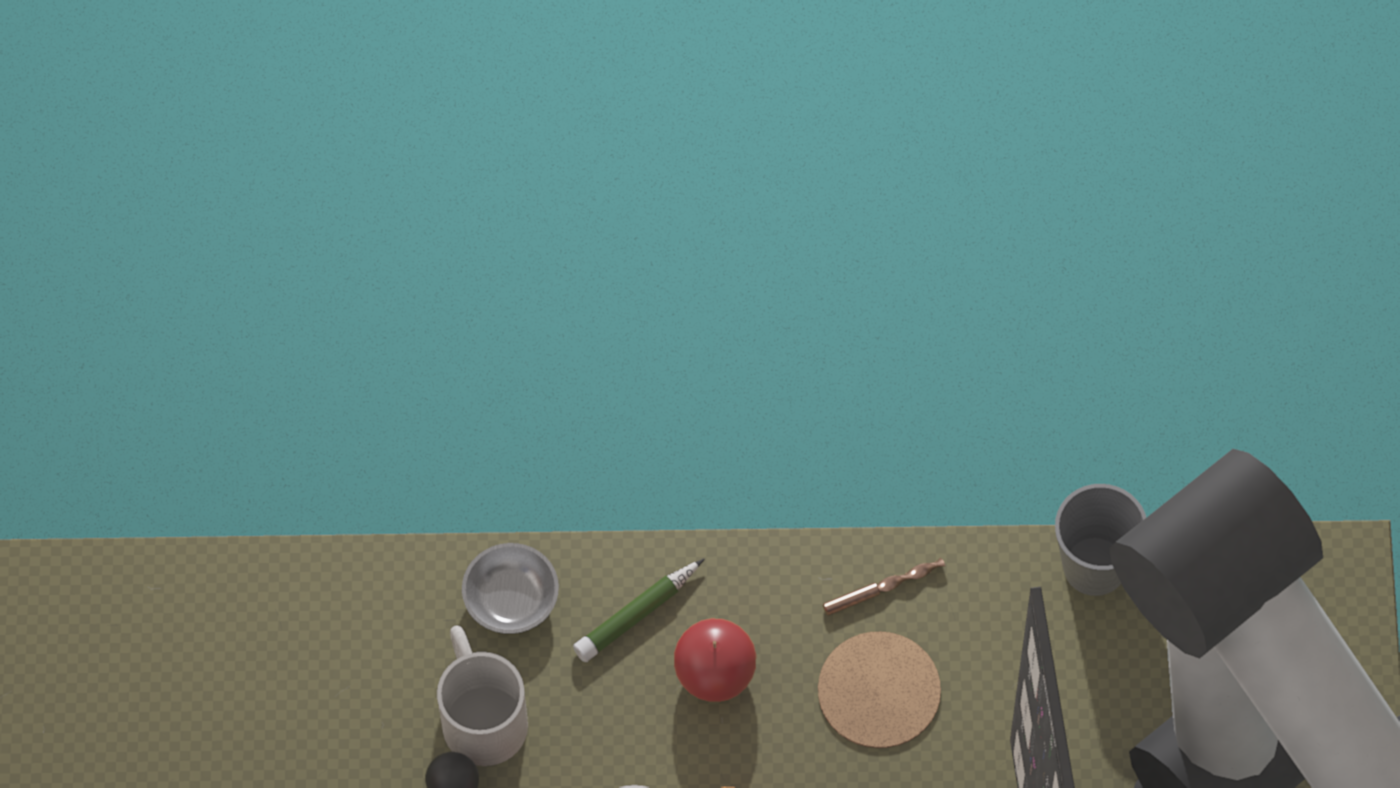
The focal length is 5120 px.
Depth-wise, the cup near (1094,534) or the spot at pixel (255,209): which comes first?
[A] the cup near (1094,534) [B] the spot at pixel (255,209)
[A]
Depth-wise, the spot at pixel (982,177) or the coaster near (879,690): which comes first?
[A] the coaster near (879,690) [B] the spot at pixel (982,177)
[A]
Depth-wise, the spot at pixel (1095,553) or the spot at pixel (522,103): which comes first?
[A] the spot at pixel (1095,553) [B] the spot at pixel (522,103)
[A]
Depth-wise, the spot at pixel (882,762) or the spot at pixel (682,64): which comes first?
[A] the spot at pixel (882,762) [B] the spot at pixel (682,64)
[A]
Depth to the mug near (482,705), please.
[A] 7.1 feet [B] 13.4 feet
[B]
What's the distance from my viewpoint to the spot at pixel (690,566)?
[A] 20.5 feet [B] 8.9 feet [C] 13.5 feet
[C]
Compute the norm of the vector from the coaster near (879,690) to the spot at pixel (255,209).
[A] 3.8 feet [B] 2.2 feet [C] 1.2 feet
[A]
